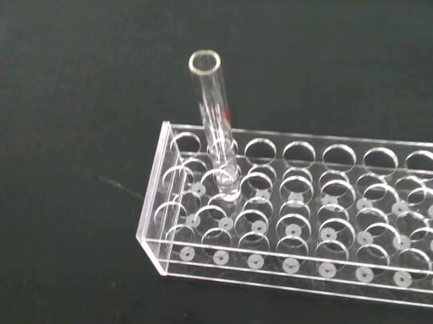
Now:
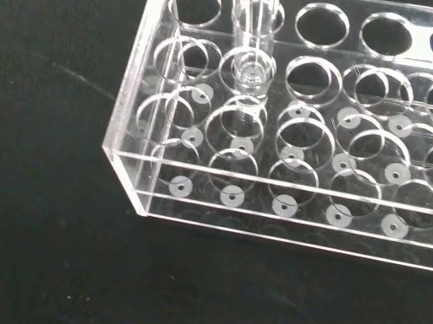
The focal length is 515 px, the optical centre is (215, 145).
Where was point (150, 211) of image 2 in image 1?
[168, 271]
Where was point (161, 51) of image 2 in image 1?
[167, 176]
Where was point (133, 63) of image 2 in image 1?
[150, 185]
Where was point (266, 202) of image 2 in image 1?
[244, 259]
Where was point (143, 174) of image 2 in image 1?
[161, 248]
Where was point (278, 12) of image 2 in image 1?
[234, 146]
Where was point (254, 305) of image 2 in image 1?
out of view
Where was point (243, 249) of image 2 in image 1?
[230, 292]
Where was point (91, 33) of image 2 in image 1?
[123, 153]
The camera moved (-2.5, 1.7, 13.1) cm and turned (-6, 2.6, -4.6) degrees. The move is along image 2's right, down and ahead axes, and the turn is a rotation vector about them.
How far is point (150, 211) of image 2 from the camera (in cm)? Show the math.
Same point in image 1: (168, 271)
Lens distortion: small
Without the rotation = (168, 271) rotated by (6, -2.6, 4.6) degrees = (138, 211)
Disparity in x = 138 - 150 = -12 px
Pixels from centre = 138 - 215 = -77 px
Depth = (focal length · move right - pixels from centre · move ahead) / disparity = (515 · (-2.5) - (-77) · 13.1) / (-12) = (-1287.5 - (-1008.7)) / (-12) = -278.8 / (-12) = 23.2 cm
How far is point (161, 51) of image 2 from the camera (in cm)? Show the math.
Same point in image 1: (167, 176)
Lens distortion: small
Without the rotation = (167, 176) rotated by (6, -2.6, 4.6) degrees = (143, 117)
Disparity in y = 117 - 51 = 66 px
Pixels from centre = 117 - 145 = -28 px
Depth = (focal length · move down - pixels from centre · move ahead) / disparity = (515 · 1.7 - (-28) · 13.1) / 66 = (875.5 - (-366.8)) / 66 = 1242.3 / 66 = 18.8 cm
